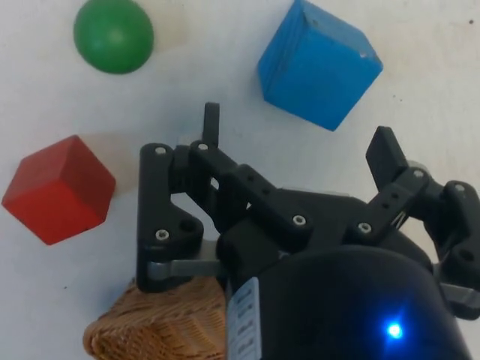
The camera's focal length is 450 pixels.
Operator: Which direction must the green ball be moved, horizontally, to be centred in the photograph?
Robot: right
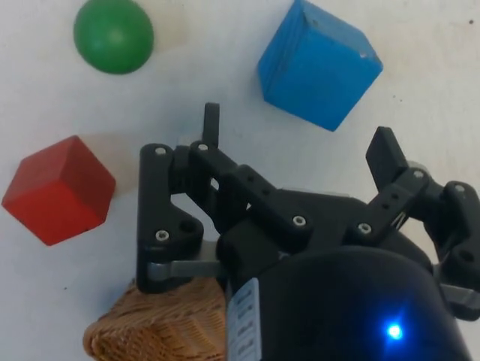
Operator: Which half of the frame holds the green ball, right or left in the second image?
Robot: left
